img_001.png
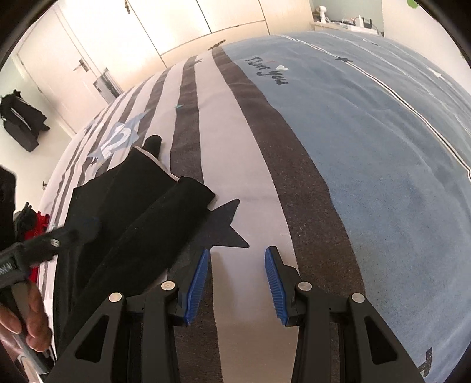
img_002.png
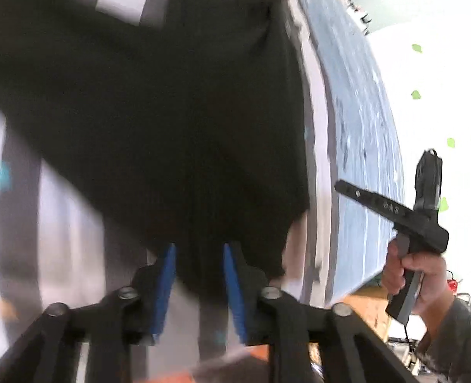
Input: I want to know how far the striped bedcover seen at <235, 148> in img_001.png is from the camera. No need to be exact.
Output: 20cm
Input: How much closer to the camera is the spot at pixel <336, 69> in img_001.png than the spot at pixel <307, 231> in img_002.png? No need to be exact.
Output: 15cm
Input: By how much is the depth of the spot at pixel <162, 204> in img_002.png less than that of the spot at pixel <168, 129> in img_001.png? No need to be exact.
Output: 4cm
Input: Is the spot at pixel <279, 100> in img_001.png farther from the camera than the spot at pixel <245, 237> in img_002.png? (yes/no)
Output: No
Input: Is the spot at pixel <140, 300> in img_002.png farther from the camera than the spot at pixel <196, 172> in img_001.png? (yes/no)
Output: No
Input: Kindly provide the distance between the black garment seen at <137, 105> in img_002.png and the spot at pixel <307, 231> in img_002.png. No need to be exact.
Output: 32cm
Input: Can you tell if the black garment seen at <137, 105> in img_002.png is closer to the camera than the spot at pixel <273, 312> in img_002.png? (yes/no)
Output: No
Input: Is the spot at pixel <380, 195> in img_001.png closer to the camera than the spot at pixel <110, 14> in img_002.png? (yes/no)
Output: Yes
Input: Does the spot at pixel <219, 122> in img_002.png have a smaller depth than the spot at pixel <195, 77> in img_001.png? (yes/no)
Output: Yes
